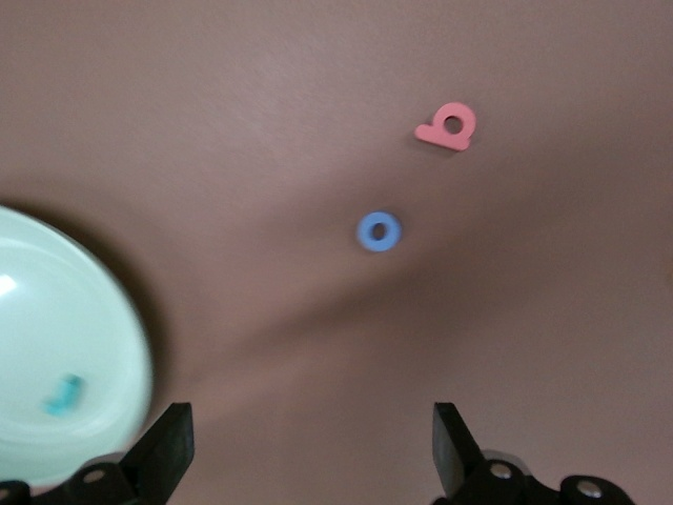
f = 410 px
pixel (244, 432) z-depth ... 29.7 centimeters
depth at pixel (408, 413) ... 29.2 centimeters
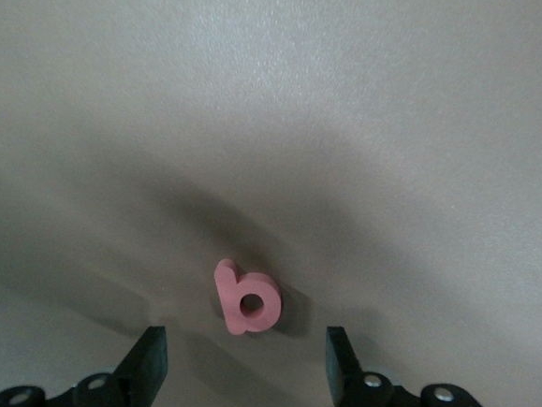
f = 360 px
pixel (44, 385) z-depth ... 17.1 centimeters
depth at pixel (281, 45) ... 13.8 centimeters
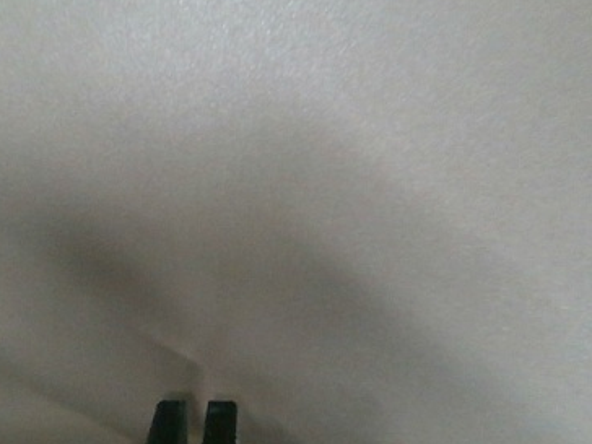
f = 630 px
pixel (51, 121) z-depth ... 15.0 centimeters
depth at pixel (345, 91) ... 15.7 centimeters
